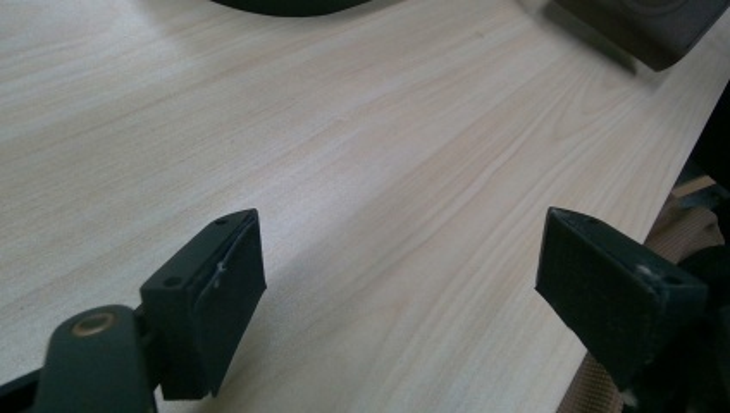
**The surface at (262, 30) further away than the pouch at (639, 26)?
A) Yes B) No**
B) No

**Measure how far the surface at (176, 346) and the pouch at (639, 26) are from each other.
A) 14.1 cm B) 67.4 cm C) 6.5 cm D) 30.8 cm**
D) 30.8 cm

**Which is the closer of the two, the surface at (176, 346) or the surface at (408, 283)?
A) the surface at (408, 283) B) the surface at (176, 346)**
B) the surface at (176, 346)

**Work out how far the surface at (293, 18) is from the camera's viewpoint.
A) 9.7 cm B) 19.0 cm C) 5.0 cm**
B) 19.0 cm

